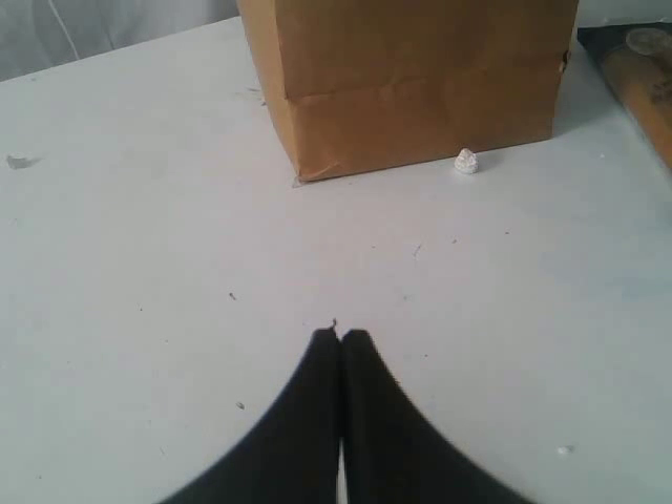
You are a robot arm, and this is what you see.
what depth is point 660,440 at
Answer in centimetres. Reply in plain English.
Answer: Point 660,440 lies at roughly 23.2 centimetres from the camera.
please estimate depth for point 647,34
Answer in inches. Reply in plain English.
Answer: The estimated depth of point 647,34 from the camera is 18.7 inches.
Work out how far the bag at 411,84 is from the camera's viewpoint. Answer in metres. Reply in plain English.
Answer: The bag at 411,84 is at a depth of 0.360 metres.
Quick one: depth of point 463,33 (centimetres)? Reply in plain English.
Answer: Along the camera's viewing axis, point 463,33 is 34.2 centimetres out.
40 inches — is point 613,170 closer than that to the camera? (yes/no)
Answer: yes
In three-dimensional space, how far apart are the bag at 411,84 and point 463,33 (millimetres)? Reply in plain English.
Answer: Straight-line distance, the bag at 411,84 to point 463,33: 46 millimetres.
